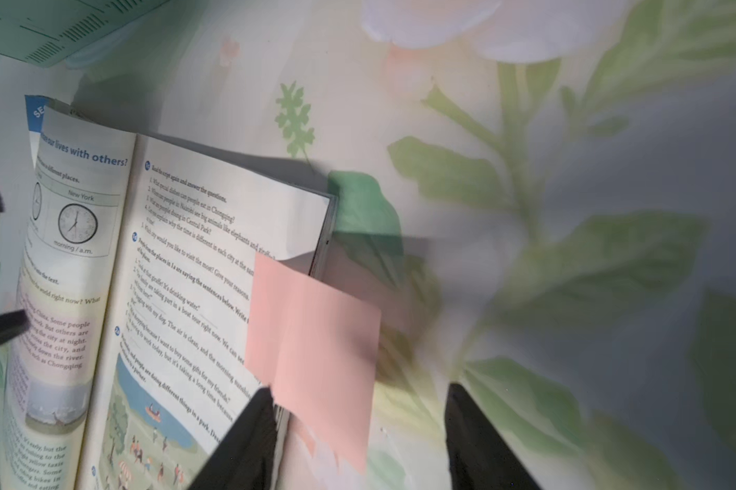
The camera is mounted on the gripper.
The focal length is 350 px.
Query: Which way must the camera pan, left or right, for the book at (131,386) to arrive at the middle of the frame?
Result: Left
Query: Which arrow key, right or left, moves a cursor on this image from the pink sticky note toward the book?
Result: Left
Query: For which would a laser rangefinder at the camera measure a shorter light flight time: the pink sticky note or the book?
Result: The pink sticky note
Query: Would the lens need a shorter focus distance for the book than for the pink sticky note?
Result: No
